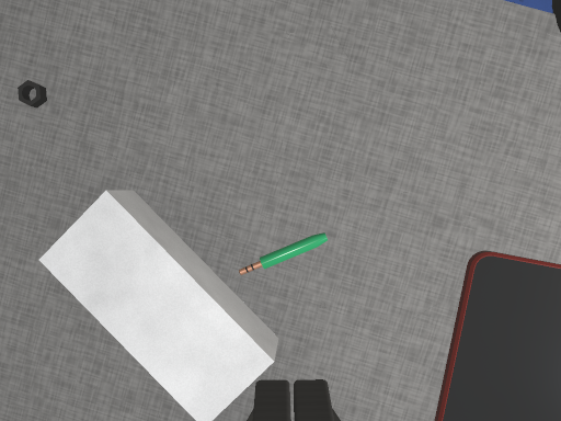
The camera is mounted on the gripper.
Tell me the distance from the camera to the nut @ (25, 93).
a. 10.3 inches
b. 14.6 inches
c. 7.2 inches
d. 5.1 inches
a. 10.3 inches
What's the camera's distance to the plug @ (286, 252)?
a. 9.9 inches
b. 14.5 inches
a. 9.9 inches
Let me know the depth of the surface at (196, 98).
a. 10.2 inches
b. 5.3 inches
a. 10.2 inches
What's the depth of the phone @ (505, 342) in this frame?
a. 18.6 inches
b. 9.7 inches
b. 9.7 inches
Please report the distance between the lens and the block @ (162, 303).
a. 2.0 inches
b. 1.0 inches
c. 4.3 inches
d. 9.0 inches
d. 9.0 inches
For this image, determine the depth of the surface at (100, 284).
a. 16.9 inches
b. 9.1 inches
b. 9.1 inches
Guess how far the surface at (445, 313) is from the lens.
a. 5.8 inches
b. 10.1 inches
b. 10.1 inches
